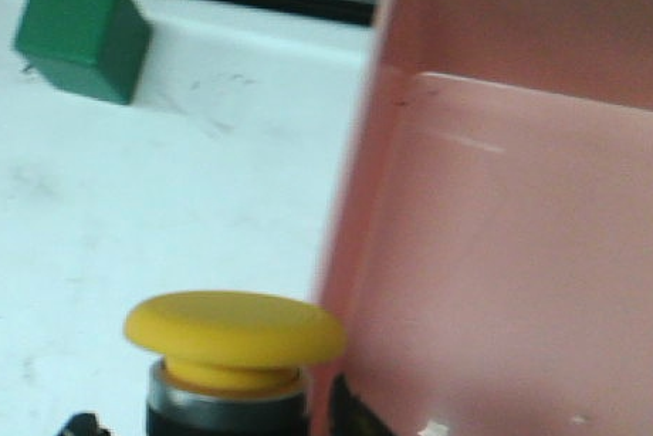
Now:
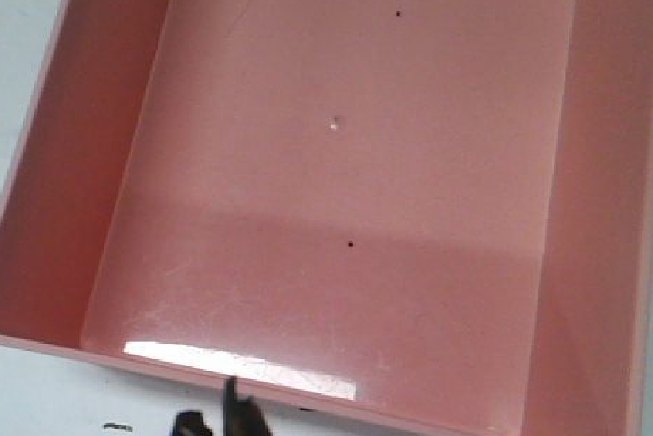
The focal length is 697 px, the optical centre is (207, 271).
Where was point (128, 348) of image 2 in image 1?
out of view
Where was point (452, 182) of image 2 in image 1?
out of view
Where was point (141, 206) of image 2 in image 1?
out of view
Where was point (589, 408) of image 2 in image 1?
out of view
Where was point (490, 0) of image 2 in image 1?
out of view
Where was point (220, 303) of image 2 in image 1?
out of view
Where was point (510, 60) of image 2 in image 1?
out of view
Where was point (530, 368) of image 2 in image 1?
out of view
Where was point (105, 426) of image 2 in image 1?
out of view
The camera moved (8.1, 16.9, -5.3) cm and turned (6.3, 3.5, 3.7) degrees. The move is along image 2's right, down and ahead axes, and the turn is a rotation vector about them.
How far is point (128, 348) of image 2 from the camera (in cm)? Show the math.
Same point in image 1: out of view, so can't triangulate
Depth by eye ~ 35.9 cm
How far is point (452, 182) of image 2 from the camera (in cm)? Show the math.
Same point in image 1: out of view, so can't triangulate
Depth by eye ~ 35.7 cm
